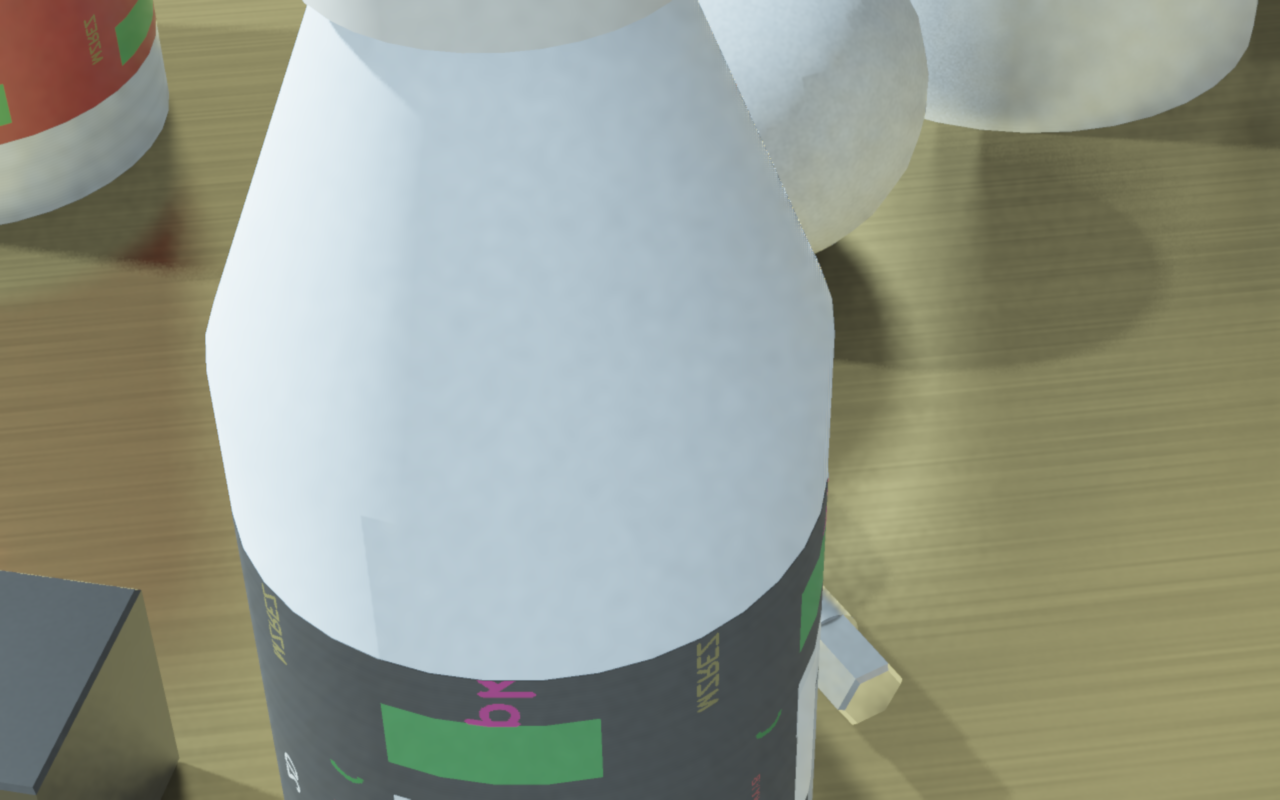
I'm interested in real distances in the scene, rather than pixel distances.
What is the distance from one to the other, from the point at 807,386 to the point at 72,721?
11.4 centimetres

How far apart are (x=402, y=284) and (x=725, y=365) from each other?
0.080 feet

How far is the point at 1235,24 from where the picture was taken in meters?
0.395

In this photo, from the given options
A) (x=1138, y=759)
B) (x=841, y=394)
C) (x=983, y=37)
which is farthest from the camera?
(x=983, y=37)

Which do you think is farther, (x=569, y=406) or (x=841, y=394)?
(x=841, y=394)

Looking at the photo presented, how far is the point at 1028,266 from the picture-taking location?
0.361 metres

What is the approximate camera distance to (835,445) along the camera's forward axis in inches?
12.98

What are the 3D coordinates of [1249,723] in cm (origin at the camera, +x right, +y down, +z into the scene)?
(7.7, 4.1, 28.9)

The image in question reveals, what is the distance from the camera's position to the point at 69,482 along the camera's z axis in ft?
1.071

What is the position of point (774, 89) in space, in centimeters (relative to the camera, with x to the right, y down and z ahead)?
(1.9, -4.4, 32.3)

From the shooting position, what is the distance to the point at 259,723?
0.957 feet

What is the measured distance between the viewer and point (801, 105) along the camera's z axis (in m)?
0.324

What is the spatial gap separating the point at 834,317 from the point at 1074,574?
0.063m

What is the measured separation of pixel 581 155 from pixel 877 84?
0.181 metres

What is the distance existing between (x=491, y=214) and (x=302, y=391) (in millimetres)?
21

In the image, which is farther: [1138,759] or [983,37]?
[983,37]

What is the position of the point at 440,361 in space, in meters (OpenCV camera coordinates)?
(-0.014, -0.003, 0.159)

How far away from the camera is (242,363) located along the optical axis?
0.560ft

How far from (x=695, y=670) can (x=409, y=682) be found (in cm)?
2.2

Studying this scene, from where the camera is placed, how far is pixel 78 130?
372 millimetres

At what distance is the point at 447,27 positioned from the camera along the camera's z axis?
148 millimetres

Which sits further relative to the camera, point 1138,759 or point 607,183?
point 1138,759

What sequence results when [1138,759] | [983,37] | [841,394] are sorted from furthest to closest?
[983,37] > [841,394] > [1138,759]
